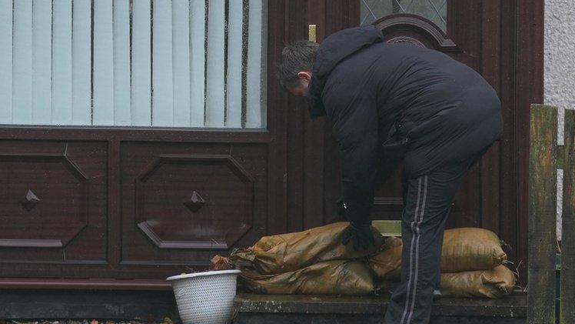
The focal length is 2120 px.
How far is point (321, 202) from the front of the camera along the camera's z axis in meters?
12.7

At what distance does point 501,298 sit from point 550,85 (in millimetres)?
1773

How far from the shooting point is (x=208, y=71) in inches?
513

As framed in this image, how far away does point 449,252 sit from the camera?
11.5 metres

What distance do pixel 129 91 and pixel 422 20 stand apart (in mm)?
1891

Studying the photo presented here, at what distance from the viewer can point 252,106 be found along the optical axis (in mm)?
12975

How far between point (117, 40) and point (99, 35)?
11 cm

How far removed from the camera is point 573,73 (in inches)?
506

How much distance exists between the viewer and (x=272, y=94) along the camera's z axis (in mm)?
12765

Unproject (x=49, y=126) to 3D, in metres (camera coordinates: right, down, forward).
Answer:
(-1.46, -0.22, 12.95)

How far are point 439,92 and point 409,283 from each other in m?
0.98

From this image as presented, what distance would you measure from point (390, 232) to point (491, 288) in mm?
1042

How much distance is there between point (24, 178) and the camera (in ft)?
42.1

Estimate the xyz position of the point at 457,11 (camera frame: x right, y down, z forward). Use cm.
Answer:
(101, -89, 1258)

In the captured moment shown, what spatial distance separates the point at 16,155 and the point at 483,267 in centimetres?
303

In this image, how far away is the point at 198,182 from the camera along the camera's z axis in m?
12.8

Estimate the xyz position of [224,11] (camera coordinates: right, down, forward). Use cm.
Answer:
(-38, -92, 1296)

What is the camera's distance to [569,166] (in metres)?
9.14
